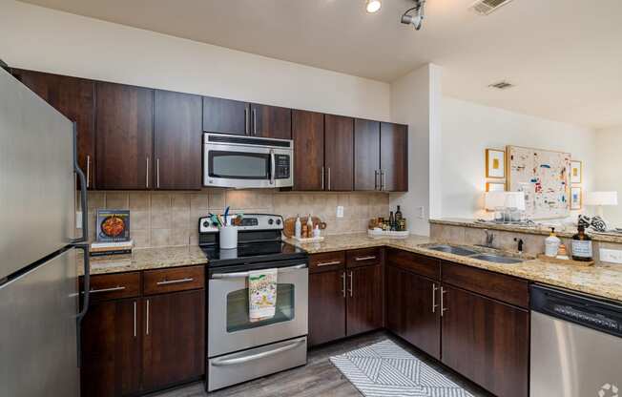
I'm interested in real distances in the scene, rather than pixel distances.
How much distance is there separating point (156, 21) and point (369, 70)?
207 cm

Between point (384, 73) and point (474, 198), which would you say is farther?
point (474, 198)

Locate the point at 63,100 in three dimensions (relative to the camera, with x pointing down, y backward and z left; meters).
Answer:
(-0.64, -1.95, 1.62)

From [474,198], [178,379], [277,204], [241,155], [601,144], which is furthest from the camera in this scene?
[601,144]

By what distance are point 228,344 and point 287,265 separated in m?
0.67

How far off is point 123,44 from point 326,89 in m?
1.90

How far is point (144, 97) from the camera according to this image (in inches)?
85.0

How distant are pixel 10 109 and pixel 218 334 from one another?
68.3 inches

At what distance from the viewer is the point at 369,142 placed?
3.09m

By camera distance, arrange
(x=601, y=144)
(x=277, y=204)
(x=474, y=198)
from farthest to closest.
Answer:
(x=601, y=144)
(x=474, y=198)
(x=277, y=204)

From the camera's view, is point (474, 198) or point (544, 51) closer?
point (544, 51)

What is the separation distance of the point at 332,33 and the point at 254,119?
99 cm

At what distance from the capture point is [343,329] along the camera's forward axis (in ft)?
8.57

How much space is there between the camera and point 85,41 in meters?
2.29

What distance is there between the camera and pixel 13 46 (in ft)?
6.93

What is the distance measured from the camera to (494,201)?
3900mm

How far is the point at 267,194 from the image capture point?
293 centimetres

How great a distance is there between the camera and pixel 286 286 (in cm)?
231

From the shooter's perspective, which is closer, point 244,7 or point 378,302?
point 244,7

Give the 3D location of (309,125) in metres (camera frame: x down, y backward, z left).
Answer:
(-0.68, -2.78, 0.01)

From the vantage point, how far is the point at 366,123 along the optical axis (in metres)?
3.08

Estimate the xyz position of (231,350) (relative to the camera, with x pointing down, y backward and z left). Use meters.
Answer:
(1.07, -2.08, 0.56)

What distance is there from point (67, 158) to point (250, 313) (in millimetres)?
1440
